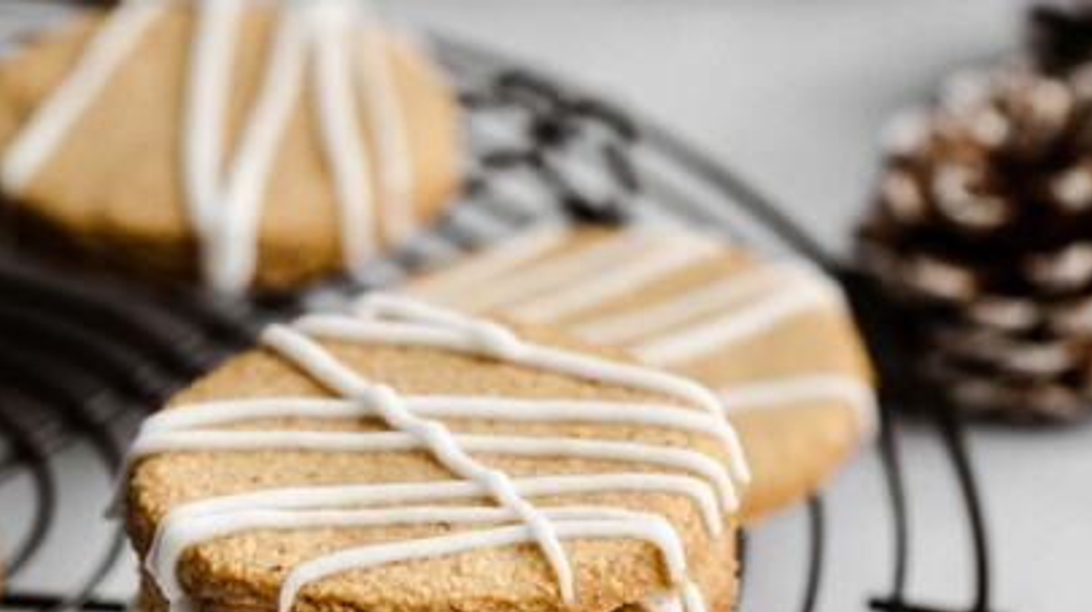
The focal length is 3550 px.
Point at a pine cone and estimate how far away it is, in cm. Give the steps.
Pixel: (1042, 238)
Edge pixels: (996, 74), (1087, 408)
Size in the image = sqrt((1087 - 996)^2 + (408 - 74)^2) = 346 px
Actual size: about 5.0 cm
Depth = focal length * actual size / size in the image = 3550 * 5.0 / 346 = 51.3 cm
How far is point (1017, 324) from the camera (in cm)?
50.3
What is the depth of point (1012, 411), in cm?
51.9
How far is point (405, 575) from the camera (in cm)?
36.1
